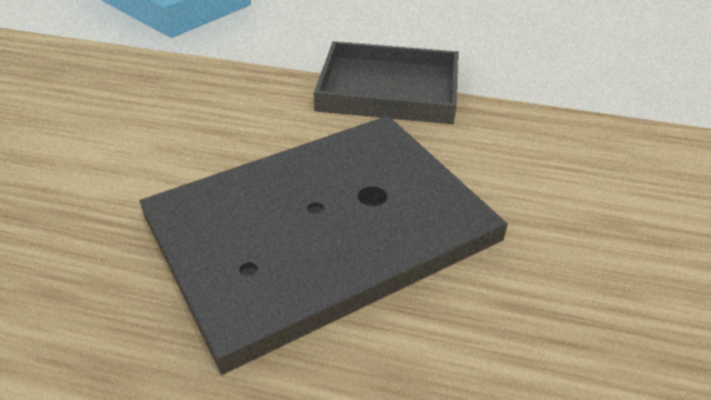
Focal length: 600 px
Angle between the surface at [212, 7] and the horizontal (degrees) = 90
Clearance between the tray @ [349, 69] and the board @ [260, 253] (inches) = 0.6
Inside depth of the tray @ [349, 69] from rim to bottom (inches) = 0.5
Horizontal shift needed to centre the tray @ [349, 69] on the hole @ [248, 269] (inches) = 8.1
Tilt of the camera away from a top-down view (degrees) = 47
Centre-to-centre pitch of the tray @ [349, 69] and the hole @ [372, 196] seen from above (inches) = 5.3
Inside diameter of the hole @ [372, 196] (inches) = 0.7
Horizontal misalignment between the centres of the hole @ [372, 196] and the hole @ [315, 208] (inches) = 1.3
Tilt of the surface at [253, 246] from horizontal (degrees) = 0
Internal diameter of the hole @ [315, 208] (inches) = 0.4
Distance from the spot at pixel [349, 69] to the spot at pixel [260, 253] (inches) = 8.2
